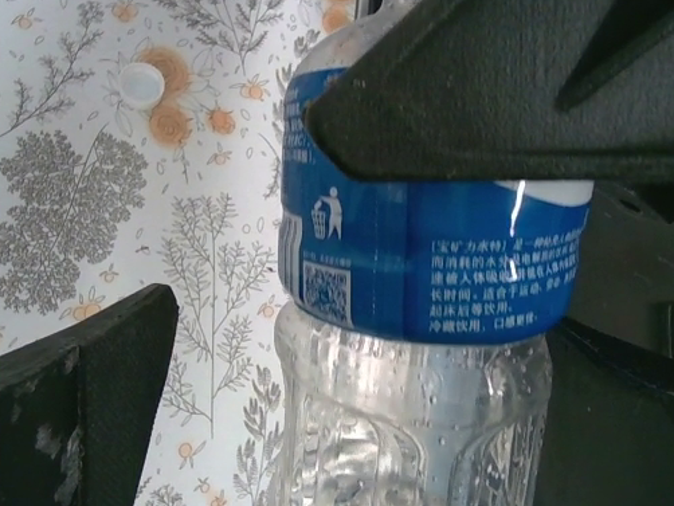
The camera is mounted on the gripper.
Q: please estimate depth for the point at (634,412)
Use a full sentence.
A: The point at (634,412) is at a depth of 8.5 centimeters.
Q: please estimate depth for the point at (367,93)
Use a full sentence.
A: The point at (367,93) is at a depth of 7.1 centimeters.
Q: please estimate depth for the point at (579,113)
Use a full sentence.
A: The point at (579,113) is at a depth of 7.2 centimeters.
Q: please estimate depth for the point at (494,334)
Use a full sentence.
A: The point at (494,334) is at a depth of 8.9 centimeters.
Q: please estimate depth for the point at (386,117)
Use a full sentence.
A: The point at (386,117) is at a depth of 7.2 centimeters.
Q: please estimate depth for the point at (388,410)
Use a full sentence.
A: The point at (388,410) is at a depth of 10.5 centimeters.
